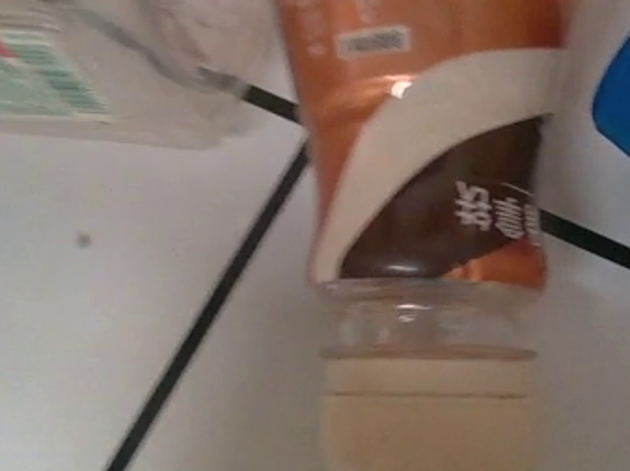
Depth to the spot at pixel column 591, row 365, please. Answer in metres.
Maybe 0.126 m.

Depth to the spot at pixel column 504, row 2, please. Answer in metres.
Maybe 0.104 m.

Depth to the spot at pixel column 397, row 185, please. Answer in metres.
Maybe 0.104 m.

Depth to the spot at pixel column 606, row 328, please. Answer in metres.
Maybe 0.127 m.

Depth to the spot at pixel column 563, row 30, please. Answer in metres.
Maybe 0.113 m.

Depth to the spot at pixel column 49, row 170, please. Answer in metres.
Maybe 0.162 m.

